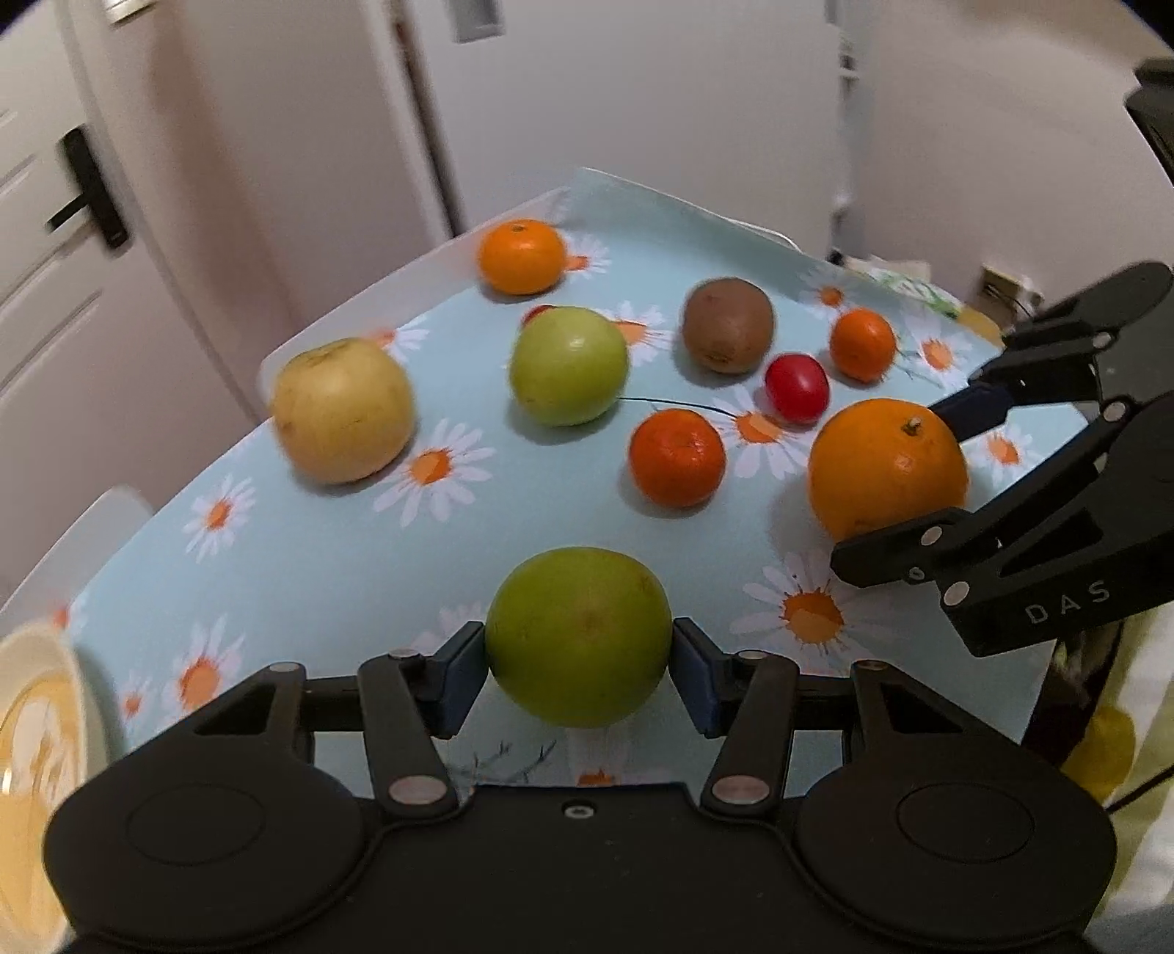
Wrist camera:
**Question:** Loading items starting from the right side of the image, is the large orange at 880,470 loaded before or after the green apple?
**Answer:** before

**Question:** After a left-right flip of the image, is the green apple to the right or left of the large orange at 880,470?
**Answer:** right

